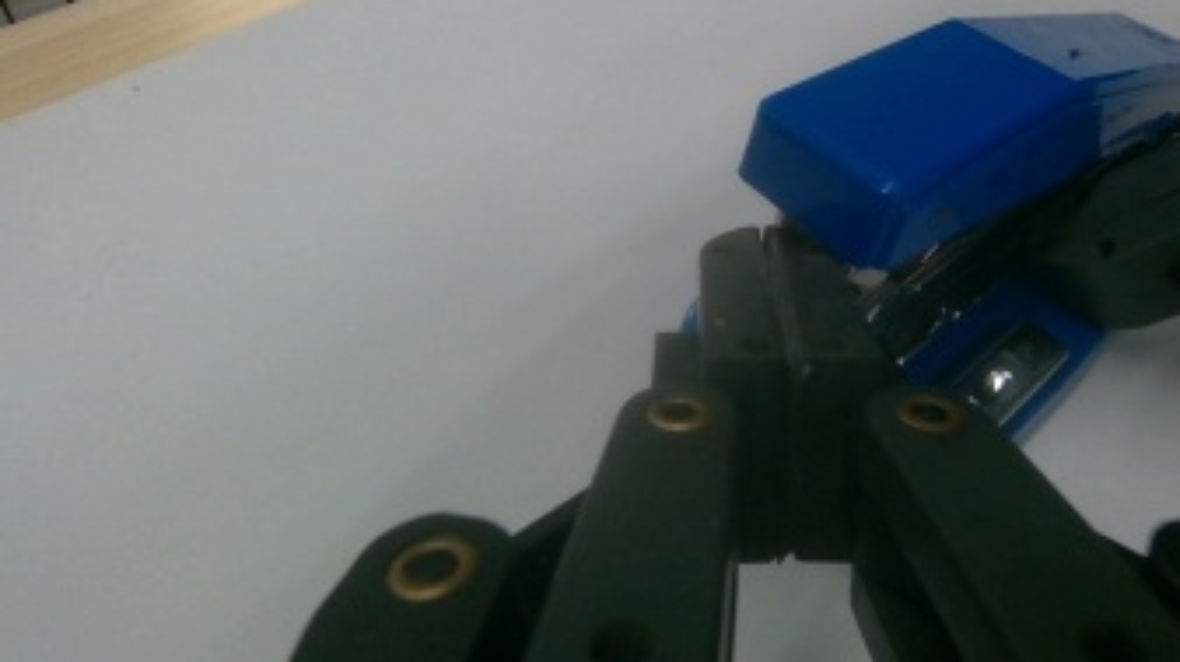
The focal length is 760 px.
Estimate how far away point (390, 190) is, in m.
0.18
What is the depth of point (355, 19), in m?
0.23
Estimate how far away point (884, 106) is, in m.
0.09
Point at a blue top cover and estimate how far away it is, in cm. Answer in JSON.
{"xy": [905, 148], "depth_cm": 8.8}
